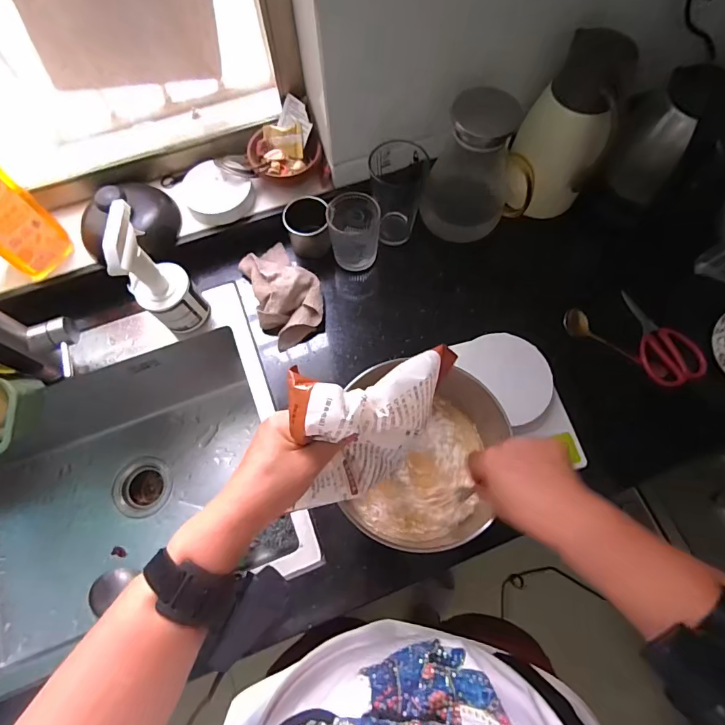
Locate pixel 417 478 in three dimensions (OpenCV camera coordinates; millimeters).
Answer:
(72, 153, 560)

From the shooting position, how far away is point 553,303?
31.34 inches

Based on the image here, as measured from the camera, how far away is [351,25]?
56.3 centimetres

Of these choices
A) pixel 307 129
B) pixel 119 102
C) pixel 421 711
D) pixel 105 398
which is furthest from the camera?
pixel 105 398

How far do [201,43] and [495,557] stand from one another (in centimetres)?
127.0

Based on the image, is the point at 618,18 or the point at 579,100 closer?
the point at 579,100

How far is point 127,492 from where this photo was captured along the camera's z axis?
793 mm

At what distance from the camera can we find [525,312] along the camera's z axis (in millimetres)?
818

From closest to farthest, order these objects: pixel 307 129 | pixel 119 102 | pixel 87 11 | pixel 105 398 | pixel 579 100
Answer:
pixel 87 11 → pixel 579 100 → pixel 307 129 → pixel 119 102 → pixel 105 398

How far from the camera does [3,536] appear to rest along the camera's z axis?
2.450 feet

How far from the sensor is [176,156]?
70.7cm

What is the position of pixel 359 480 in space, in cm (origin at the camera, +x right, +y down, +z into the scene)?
(-0.3, 11.3, 40.9)

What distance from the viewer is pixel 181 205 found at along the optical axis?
68.3 centimetres

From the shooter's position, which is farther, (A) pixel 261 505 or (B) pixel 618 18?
(B) pixel 618 18

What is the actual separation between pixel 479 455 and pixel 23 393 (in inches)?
22.35

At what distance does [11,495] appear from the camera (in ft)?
2.54

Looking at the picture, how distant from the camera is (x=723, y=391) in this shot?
66.3cm

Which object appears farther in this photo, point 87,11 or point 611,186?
point 611,186

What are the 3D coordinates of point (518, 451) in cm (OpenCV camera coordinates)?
(13.9, 7.9, 37.8)

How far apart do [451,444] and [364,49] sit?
1.818ft

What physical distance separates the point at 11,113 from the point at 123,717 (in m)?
0.91

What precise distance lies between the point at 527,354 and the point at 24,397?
0.67 metres

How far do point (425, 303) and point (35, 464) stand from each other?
77.3 centimetres
